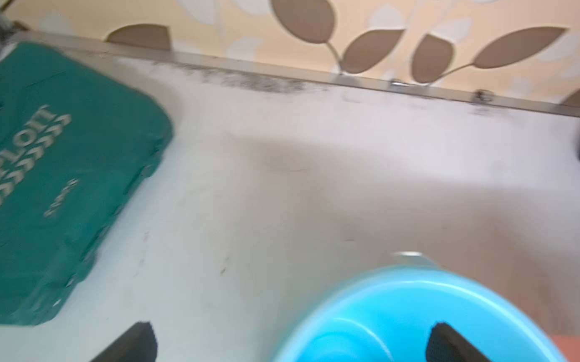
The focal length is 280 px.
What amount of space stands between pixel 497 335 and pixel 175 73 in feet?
1.462

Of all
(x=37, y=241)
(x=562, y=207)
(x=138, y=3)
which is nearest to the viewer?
(x=37, y=241)

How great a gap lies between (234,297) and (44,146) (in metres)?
0.248

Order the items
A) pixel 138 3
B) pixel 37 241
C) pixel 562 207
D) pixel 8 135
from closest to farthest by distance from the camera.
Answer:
pixel 37 241 → pixel 8 135 → pixel 138 3 → pixel 562 207

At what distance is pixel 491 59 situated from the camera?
17.46 inches

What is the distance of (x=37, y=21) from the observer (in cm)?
39.4

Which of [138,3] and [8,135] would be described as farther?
[138,3]

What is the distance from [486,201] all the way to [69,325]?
54.6 centimetres

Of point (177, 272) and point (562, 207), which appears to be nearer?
point (177, 272)

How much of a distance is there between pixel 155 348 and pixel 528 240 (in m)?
0.504

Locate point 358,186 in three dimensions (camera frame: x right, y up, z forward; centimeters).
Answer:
(9.7, -0.7, 39.3)

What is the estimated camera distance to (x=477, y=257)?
386mm

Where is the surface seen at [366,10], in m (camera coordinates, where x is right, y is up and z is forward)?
(0.103, 0.214, 0.373)

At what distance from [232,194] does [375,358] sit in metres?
0.246

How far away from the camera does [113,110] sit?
0.312 meters

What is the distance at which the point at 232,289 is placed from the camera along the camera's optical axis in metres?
0.322

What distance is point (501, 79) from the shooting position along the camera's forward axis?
18.97 inches

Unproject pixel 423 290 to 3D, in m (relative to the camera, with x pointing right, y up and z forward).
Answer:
(0.084, -0.065, 0.177)

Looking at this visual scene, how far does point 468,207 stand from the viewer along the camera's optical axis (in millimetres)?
410

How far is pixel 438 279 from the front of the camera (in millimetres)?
173

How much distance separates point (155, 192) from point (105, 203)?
2.46 inches

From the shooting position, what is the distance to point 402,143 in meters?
0.429

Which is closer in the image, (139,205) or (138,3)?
(139,205)
